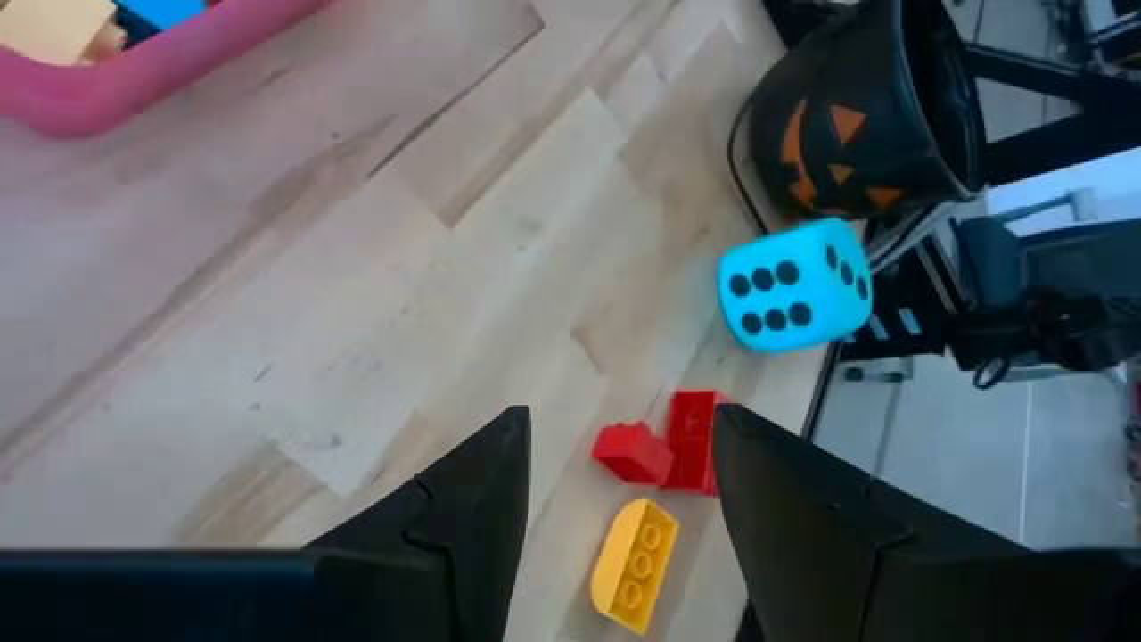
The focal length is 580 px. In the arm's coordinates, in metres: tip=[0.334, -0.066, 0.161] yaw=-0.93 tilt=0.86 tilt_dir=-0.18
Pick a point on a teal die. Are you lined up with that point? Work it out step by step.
Teal die: pixel (794, 277)
Spot straight below the gripper: (331, 436)
Error right in the image ≈ 0.271 m
Error up in the image ≈ 0.104 m
Image right, in the arm's axes = (cos(yaw), sin(yaw)) = (cos(-0.93), sin(-0.93)) = (0.598, -0.802)
Image up, in the arm's axes = (-sin(yaw), cos(yaw)) = (0.802, 0.598)
Move = error right × image right + error up × image up = 0.271 × (0.598, -0.802) + 0.104 × (0.802, 0.598) = (0.245, -0.155) m
Target = tip + move = (0.334, -0.066) + (0.245, -0.155) = (0.579, -0.221) m
Length of the move = √(0.245² + (-0.155)²) = 0.290 m
Lined up (within 0.02 m)? 0.290 ≥ 0.02, so no
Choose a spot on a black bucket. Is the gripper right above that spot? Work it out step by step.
Black bucket: pixel (865, 118)
Spot straight below the gripper: (331, 436)
Error right in the image ≈ 0.309 m
Error up in the image ≈ 0.216 m
Image right, in the arm's axes = (cos(yaw), sin(yaw)) = (cos(-0.93), sin(-0.93)) = (0.598, -0.802)
Image up, in the arm's axes = (-sin(yaw), cos(yaw)) = (0.802, 0.598)
Move = error right × image right + error up × image up = 0.309 × (0.598, -0.802) + 0.216 × (0.802, 0.598) = (0.358, -0.119) m
Target = tip + move = (0.334, -0.066) + (0.358, -0.119) = (0.692, -0.185) m
Length of the move = √(0.358² + (-0.119)²) = 0.377 m
Lined up (within 0.02 m)? 0.377 ≥ 0.02, so no
